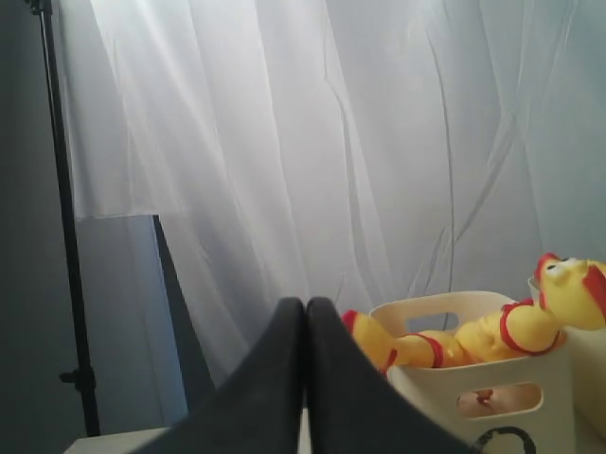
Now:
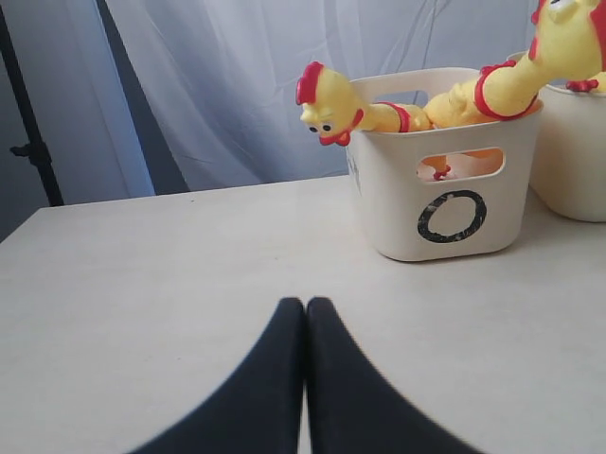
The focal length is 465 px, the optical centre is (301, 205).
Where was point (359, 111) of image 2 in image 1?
[393, 350]
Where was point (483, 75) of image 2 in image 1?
[504, 312]
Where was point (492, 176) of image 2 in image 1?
[533, 411]
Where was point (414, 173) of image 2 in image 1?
[454, 408]
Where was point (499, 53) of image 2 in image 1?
[520, 272]
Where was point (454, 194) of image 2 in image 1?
[499, 431]
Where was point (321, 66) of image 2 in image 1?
[355, 313]
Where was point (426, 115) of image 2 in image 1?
[458, 344]
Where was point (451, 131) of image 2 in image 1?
[483, 367]
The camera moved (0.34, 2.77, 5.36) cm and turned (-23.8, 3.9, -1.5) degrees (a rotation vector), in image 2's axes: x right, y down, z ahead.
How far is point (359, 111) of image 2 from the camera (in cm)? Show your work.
Same point in image 1: (393, 350)
Lens distortion: small
Corrected for the turn = (393, 350) rotated by (23.8, -3.9, 1.5) degrees = (356, 153)
Disparity in y = 153 - 111 = 42 px
Pixels from centre = 153 - 205 = -52 px
Depth = (focal length * move down - pixels from centre * move ahead) / disparity = (465 * 2.77 - (-52) * 5.36) / 42 = (1288.05 - (-278.72)) / 42 = 1566.77 / 42 = 37.3 cm
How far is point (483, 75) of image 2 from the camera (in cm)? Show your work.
Same point in image 1: (504, 312)
Lens distortion: small
Corrected for the turn = (504, 312) rotated by (23.8, -3.9, 1.5) degrees = (465, 120)
Disparity in y = 120 - 75 = 45 px
Pixels from centre = 120 - 205 = -85 px
Depth = (focal length * move down - pixels from centre * move ahead) / disparity = (465 * 2.77 - (-85) * 5.36) / 45 = (1288.05 - (-455.6)) / 45 = 1743.65 / 45 = 38.7 cm
